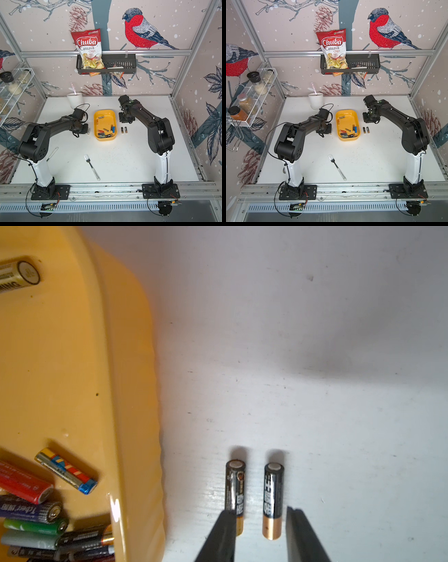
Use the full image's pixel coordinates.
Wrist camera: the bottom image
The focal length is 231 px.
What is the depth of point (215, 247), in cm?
14.2
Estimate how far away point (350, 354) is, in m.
0.149
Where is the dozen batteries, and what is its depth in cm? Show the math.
Position in the image: (46, 524)
Edges: (4, 527), (66, 527)
Span in the image = 66 - 4 = 62 px
Actual span ≈ 4.4 cm
Depth = focal length · actual span / span in the image = 231 · 4.4 / 62 = 16.4 cm
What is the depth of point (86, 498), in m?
0.174
